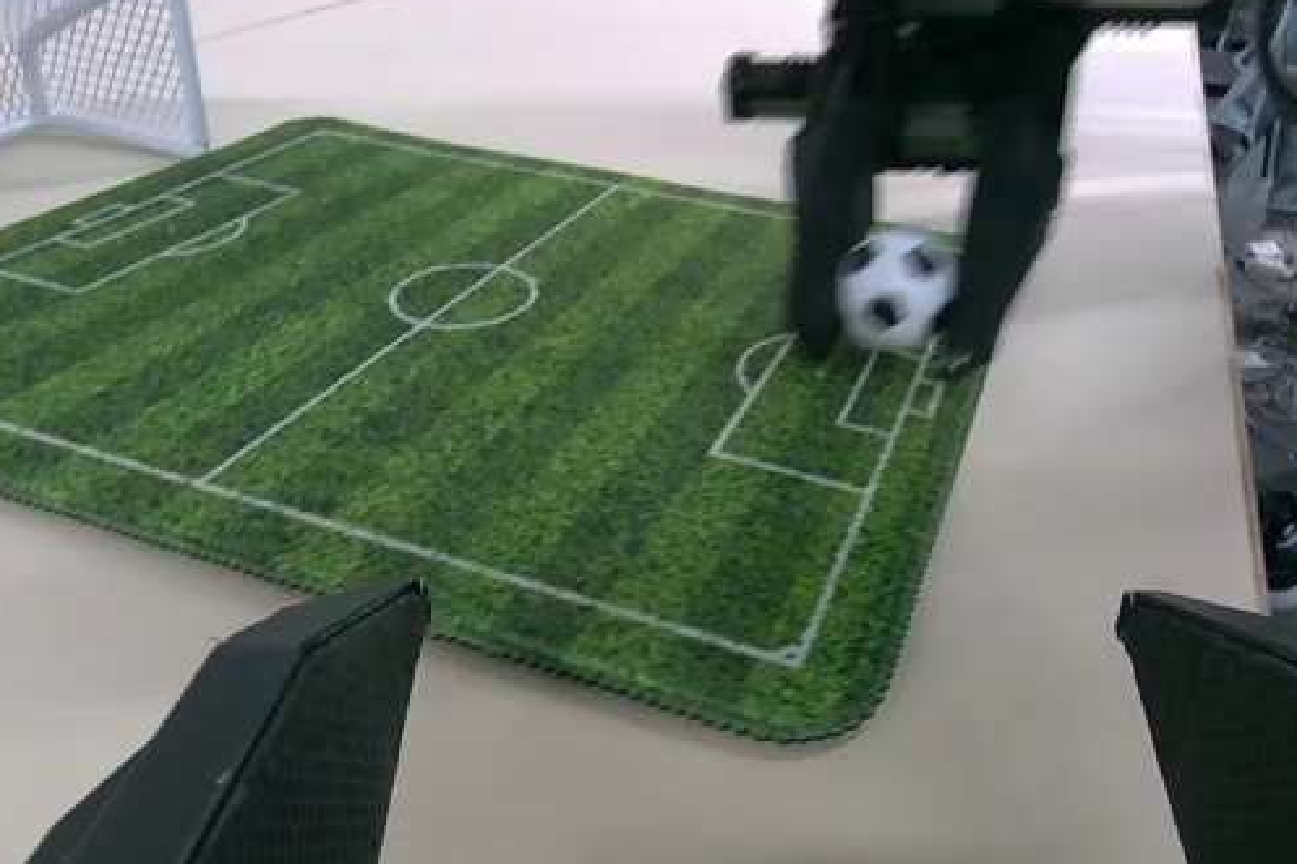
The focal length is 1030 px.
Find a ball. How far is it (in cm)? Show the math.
Pixel: (899, 291)
Opposite edges: (896, 228), (896, 351)
Apparent span = 351 - 228 = 123 px
True span ≈ 2.5 cm
Distance = focal length × true span / apparent span = 1030 × 2.5 / 123 = 20.9 cm
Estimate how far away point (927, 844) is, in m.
0.12
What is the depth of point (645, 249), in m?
0.26
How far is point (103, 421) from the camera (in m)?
0.19
